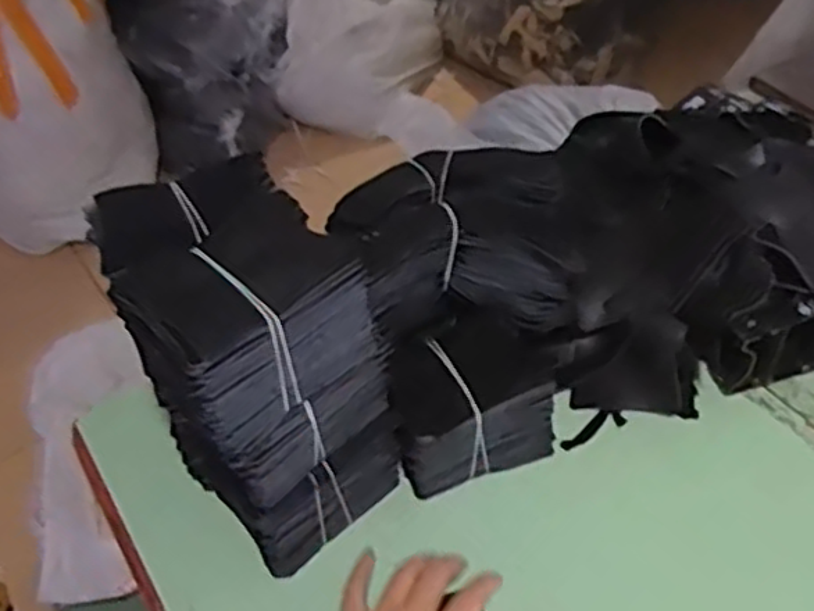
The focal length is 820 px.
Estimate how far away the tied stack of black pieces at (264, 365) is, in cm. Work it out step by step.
Edge pixels: (129, 186), (300, 570)
Physical size ≈ 30.7 cm
Apparent size = √((300 − 129)² + (570 − 186)²) = 420 px
Depth = focal length × physical size ÷ apparent size = 820 × 30.7 ÷ 420 = 59.9 cm
